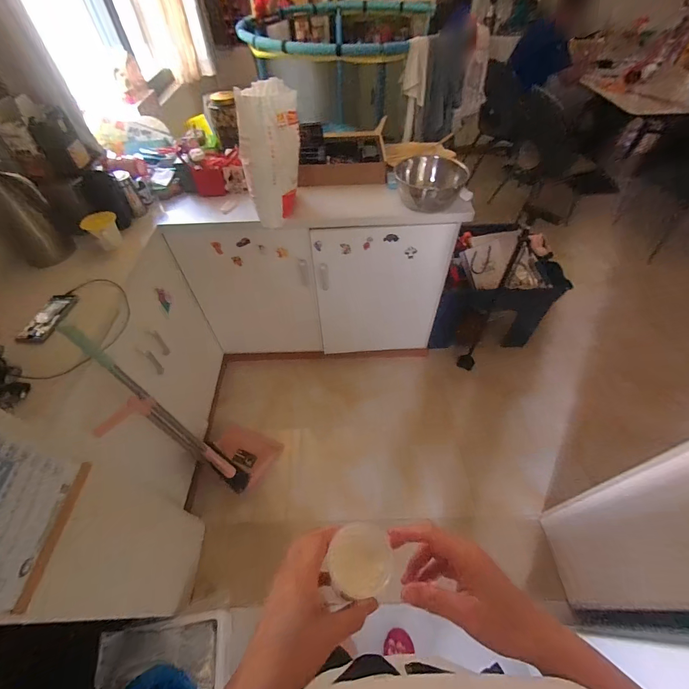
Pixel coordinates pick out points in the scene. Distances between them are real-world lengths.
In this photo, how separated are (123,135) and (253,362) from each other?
3.588 ft

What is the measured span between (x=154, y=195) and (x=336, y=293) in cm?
75.7

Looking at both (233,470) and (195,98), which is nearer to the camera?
(233,470)

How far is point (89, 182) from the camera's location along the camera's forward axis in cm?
100.8

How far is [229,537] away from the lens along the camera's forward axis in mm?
1334

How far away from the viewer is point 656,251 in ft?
7.004

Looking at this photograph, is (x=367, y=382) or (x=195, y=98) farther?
(x=195, y=98)

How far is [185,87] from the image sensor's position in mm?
2033

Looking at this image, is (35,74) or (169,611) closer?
(35,74)

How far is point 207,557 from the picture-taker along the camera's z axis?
50.44 inches

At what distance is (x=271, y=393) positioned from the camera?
1.751 meters

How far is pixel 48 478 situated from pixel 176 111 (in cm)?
222.5

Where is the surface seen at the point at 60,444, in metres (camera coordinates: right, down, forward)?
(-0.605, 0.213, 0.702)

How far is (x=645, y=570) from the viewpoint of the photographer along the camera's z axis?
972mm

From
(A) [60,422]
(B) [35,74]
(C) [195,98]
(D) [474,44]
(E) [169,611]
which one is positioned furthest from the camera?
(C) [195,98]

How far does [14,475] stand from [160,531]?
0.675 meters

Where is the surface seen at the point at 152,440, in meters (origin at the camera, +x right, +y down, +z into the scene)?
(-0.650, 0.325, 1.115)

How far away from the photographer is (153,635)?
3.326ft

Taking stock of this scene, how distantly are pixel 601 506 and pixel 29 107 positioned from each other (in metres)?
2.041

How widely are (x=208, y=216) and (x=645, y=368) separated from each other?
2136 millimetres

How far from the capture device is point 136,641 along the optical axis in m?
0.995

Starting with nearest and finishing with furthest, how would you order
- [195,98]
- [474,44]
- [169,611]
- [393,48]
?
[169,611] → [393,48] → [474,44] → [195,98]

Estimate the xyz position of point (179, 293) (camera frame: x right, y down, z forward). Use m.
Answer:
(-0.664, -0.204, 1.324)
